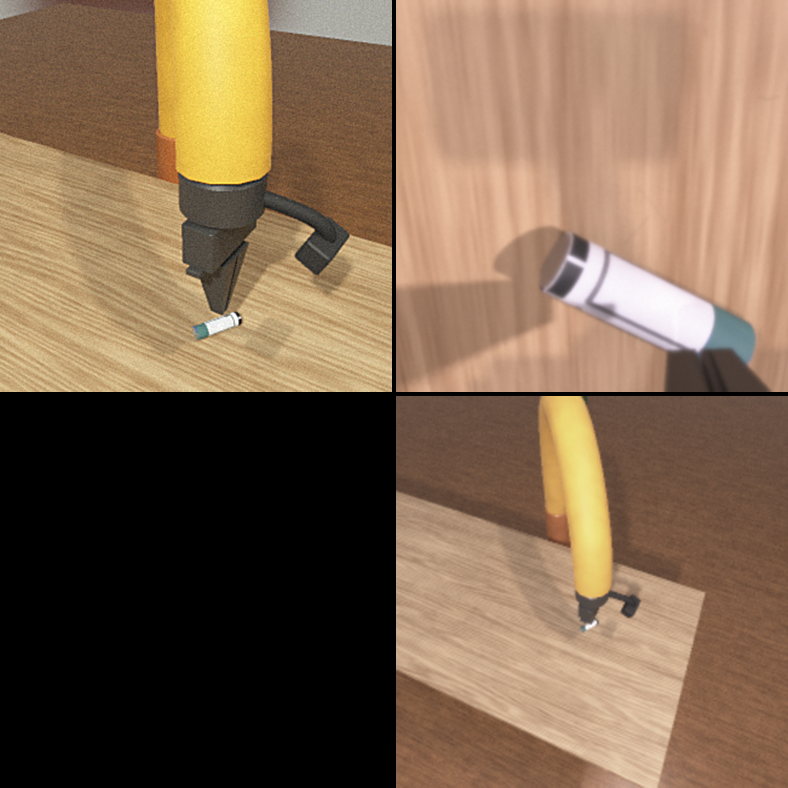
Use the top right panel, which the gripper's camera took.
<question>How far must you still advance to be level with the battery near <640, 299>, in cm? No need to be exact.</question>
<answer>2 cm</answer>
